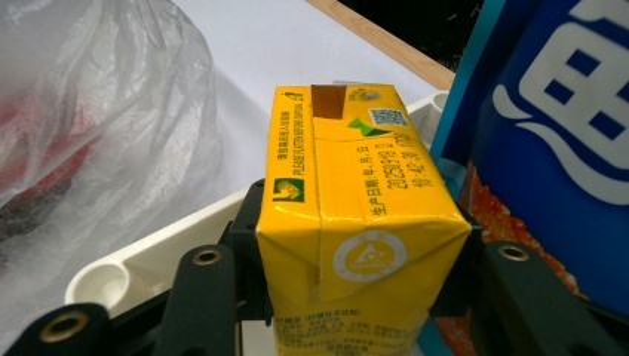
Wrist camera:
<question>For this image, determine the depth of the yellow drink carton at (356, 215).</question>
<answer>That's 6.6 cm.</answer>
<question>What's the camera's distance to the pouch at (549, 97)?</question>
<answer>8.0 cm or so.</answer>
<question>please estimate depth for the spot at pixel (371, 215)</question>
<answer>Somewhere near 6.6 cm.</answer>
